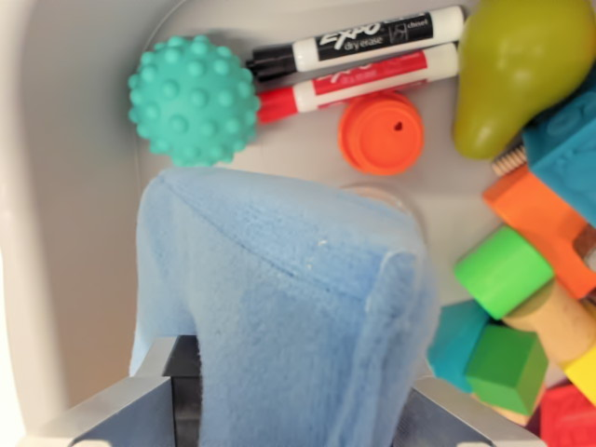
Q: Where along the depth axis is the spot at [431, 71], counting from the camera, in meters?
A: 0.266 m
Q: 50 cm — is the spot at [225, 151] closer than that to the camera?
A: Yes
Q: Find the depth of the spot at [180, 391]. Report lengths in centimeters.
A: 10.3 cm
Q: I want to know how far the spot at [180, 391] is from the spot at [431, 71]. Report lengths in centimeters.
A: 22.7 cm
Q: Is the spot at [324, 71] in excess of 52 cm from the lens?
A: No
